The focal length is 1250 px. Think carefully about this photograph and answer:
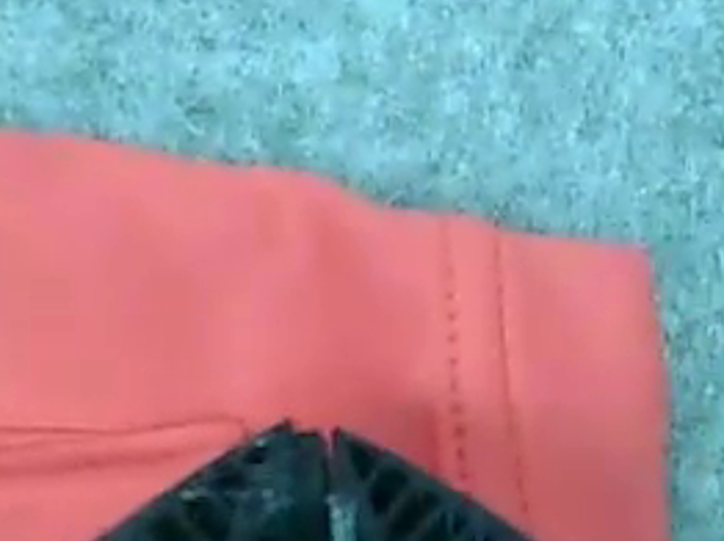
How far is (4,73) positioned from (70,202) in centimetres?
2.6

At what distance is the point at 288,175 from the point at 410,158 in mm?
22

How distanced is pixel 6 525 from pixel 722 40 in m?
0.124

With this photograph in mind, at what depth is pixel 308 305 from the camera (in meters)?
0.157

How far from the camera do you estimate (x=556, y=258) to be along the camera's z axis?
6.50 inches

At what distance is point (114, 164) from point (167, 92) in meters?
0.018

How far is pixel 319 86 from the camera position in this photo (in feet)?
0.586

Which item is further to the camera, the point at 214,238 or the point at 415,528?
the point at 214,238

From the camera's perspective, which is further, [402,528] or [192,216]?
[192,216]

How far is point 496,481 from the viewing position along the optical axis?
0.154 m

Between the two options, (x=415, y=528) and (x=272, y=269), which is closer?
(x=415, y=528)

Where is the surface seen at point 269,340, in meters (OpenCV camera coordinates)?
(-0.011, 0.009, 0.155)

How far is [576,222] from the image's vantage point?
0.180 metres

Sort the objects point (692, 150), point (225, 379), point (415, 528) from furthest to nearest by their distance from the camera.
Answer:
point (692, 150)
point (225, 379)
point (415, 528)

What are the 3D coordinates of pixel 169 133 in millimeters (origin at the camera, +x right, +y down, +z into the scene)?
(-26, -19, 174)

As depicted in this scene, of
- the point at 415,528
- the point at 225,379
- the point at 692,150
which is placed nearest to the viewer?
the point at 415,528

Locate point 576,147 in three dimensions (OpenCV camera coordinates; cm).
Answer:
(3.1, -1.8, 18.2)

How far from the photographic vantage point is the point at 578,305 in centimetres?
16.3

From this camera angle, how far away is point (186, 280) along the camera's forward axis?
0.514 feet

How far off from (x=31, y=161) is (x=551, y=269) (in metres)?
0.068

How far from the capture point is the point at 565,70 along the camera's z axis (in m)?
0.184

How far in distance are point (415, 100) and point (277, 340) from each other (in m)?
0.045

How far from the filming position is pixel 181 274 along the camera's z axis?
0.157 m
